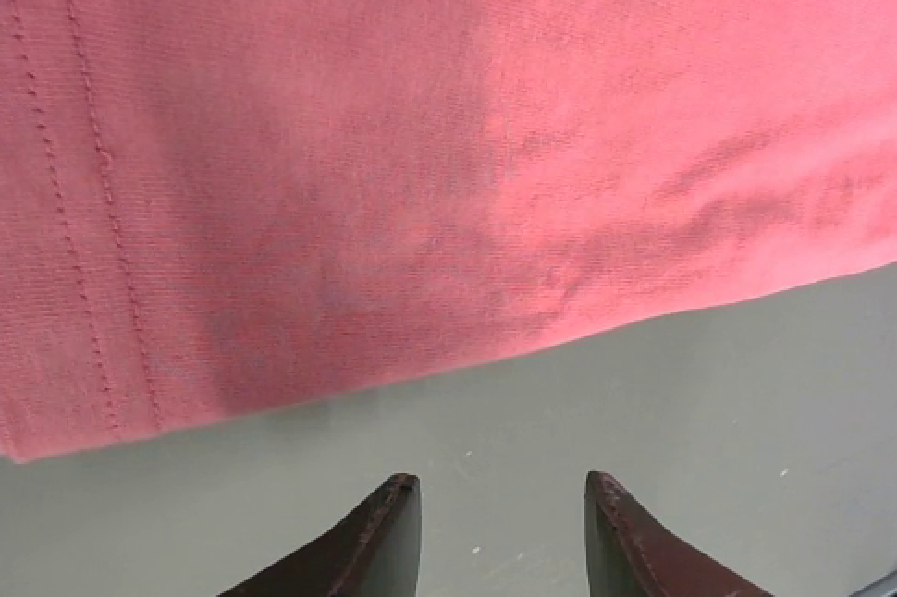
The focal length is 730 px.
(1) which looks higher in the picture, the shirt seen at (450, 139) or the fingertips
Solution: the shirt seen at (450, 139)
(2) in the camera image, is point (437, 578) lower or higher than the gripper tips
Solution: lower
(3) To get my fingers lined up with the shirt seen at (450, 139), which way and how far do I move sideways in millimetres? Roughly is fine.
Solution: left by 9
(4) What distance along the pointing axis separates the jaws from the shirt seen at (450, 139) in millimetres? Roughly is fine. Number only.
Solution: 32
